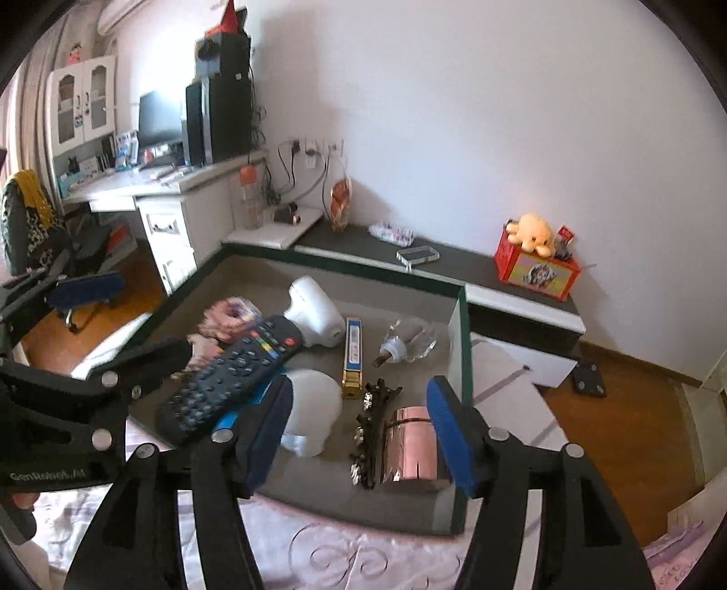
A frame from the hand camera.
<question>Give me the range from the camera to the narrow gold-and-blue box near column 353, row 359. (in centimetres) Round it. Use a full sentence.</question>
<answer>In camera coordinates, the narrow gold-and-blue box near column 353, row 359 has a depth of 23 cm.</answer>
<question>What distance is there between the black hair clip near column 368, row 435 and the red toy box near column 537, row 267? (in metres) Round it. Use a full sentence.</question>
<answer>The estimated distance from the red toy box near column 537, row 267 to the black hair clip near column 368, row 435 is 0.99 m.</answer>
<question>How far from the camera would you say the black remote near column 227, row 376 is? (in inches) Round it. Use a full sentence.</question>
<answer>The black remote near column 227, row 376 lies at roughly 8 in from the camera.</answer>
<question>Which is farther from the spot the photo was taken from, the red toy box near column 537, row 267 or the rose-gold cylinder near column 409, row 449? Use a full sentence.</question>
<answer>Of the red toy box near column 537, row 267 and the rose-gold cylinder near column 409, row 449, the one with the larger depth is the red toy box.</answer>
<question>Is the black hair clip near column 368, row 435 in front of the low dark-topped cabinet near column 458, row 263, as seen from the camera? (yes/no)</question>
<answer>yes</answer>
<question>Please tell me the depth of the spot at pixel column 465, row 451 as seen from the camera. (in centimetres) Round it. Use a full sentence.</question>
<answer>The camera is separated from the spot at pixel column 465, row 451 by 7 cm.</answer>
